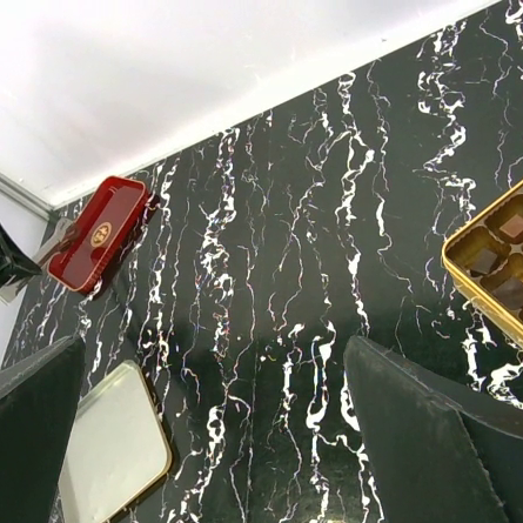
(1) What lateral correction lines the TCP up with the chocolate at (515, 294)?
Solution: 26.1 cm to the right
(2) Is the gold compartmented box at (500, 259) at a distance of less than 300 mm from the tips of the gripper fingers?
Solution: no
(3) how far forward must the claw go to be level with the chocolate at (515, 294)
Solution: 16.9 cm
